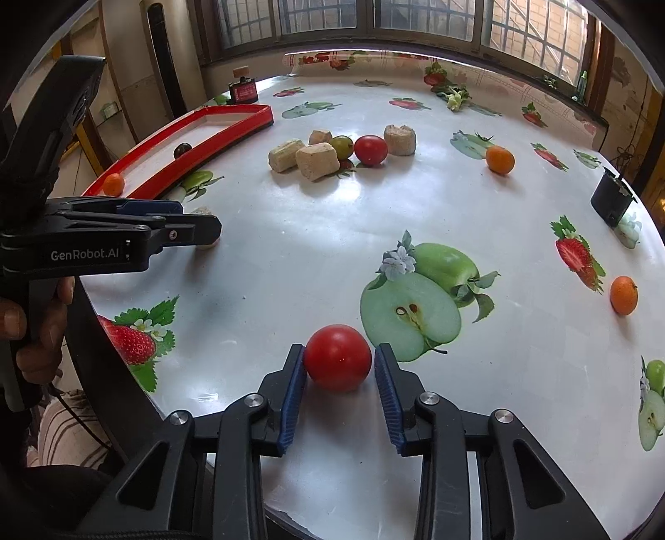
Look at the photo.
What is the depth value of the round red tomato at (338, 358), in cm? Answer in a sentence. The depth of the round red tomato at (338, 358) is 10.1 centimetres.
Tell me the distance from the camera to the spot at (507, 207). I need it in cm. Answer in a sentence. The depth of the spot at (507, 207) is 19.4 centimetres.
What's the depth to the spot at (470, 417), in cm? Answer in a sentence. From where the picture was taken, the spot at (470, 417) is about 7.1 centimetres away.
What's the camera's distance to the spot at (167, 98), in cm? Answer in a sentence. The z-distance from the camera to the spot at (167, 98) is 120.8 centimetres.
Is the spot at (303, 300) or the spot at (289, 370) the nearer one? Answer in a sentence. From the camera's viewpoint, the closer of the spot at (303, 300) and the spot at (289, 370) is the spot at (289, 370).
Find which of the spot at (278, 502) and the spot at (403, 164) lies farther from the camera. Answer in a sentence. Of the spot at (278, 502) and the spot at (403, 164), the more remote from the camera is the spot at (403, 164).
